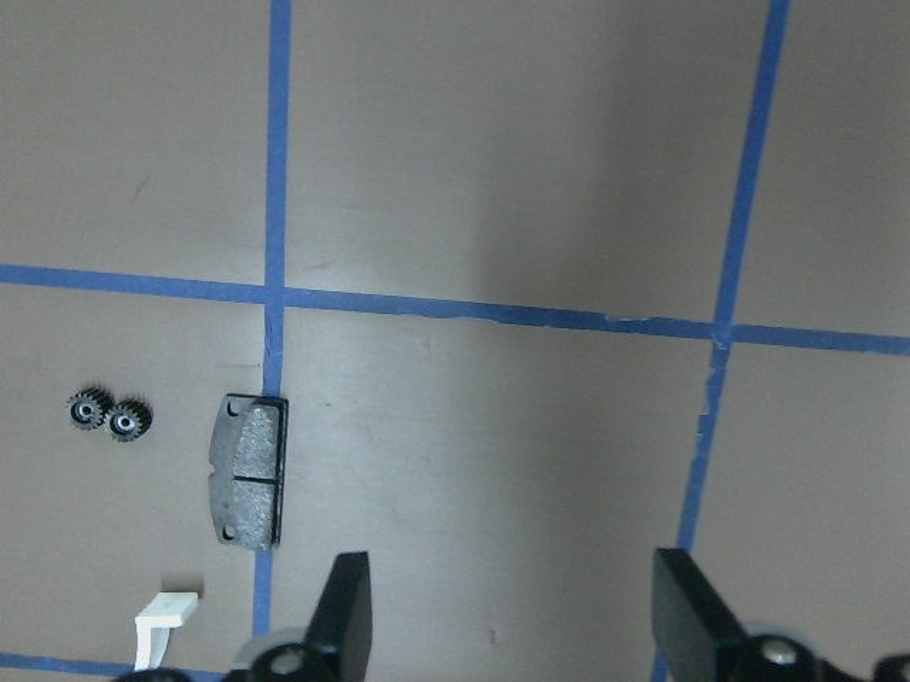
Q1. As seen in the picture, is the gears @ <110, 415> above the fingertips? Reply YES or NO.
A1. YES.

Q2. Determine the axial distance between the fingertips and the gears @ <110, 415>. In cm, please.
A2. Approx. 19.6 centimetres.

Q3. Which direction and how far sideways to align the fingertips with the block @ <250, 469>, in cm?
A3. 12.9 centimetres left.

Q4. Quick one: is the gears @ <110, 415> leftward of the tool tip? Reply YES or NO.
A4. YES.

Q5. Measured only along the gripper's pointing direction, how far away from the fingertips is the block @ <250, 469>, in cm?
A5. Approx. 20.1 centimetres.

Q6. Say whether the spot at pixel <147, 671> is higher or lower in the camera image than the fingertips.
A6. Lower.

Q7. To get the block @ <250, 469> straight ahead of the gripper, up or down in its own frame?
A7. Down.

